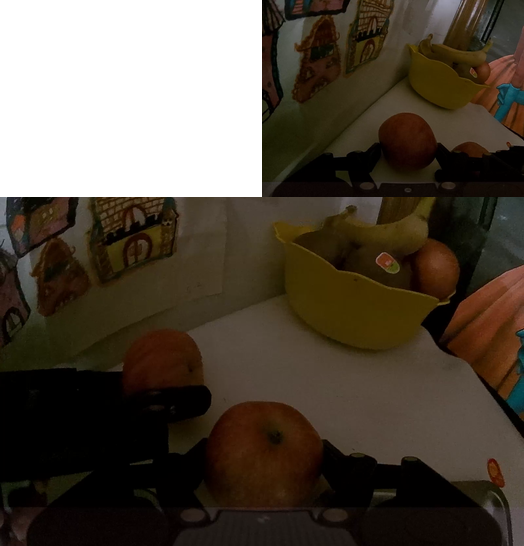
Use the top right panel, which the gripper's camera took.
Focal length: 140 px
Set the gripper width for the round red apple at [407, 141]: how wide is it? 0.053 m
Estimate how far from the lens the round red apple at [407, 141] is. 0.122 m
